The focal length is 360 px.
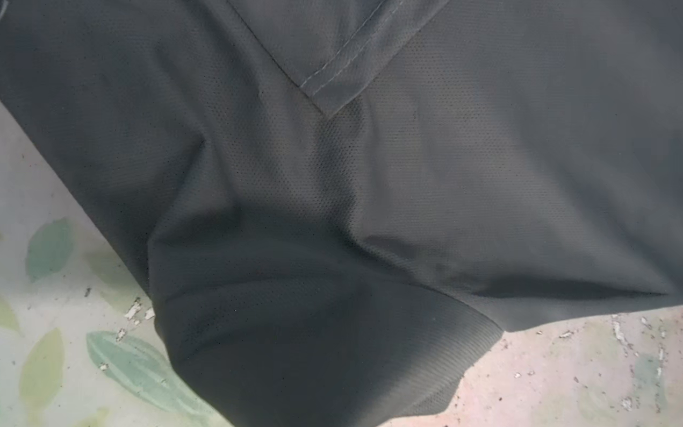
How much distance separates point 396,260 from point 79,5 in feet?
0.51

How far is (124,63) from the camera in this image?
0.464 feet

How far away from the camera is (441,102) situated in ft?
0.56

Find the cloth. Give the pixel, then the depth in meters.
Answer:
(423,165), 0.170 meters

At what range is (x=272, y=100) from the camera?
0.15m

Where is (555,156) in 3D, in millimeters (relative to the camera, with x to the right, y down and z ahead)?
(100, -24, 185)

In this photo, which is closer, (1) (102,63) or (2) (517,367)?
(1) (102,63)

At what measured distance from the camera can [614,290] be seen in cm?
20.5

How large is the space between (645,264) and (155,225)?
249mm

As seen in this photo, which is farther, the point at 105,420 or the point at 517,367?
the point at 517,367

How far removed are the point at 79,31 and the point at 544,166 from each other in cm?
20.4

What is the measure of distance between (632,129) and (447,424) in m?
0.17

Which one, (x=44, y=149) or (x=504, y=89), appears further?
(x=504, y=89)

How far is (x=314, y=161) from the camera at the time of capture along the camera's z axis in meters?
0.16

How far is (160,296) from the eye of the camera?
139 mm

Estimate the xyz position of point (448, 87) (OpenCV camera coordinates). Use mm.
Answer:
(45, -49, 169)

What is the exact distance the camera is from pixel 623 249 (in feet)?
0.66

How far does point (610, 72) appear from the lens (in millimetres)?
191
